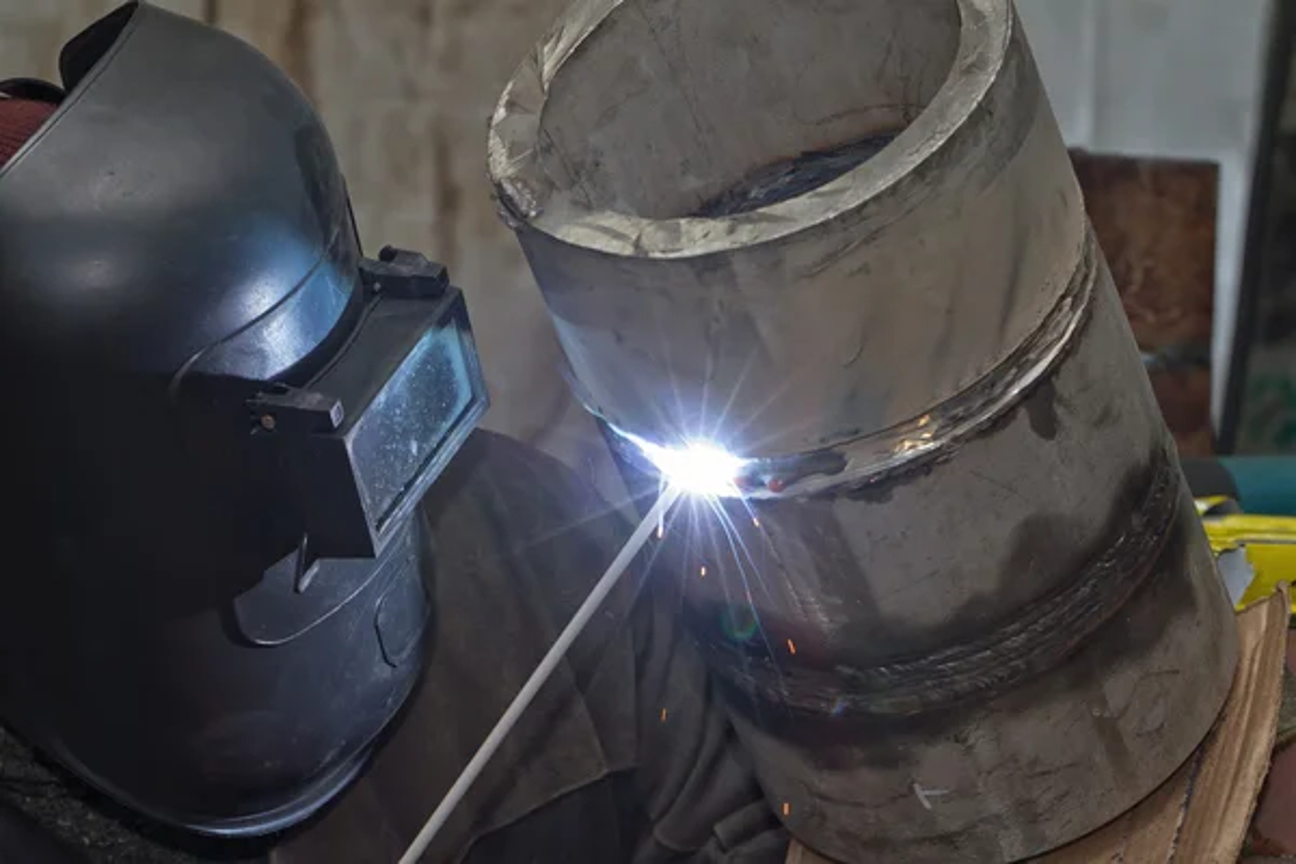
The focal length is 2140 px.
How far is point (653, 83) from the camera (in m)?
0.88
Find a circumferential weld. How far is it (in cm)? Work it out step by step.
Position in the image: (992, 646)
Endpoints: (772, 703), (1173, 534)
Apparent span = √((1173 − 772)² + (703 − 534)²) = 435 px
Real span ≈ 17.5 cm
Depth = focal length × real span ÷ apparent span = 2140 × 17.5 ÷ 435 = 86.1 cm
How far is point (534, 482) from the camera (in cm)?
122.7
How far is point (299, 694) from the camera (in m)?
0.99
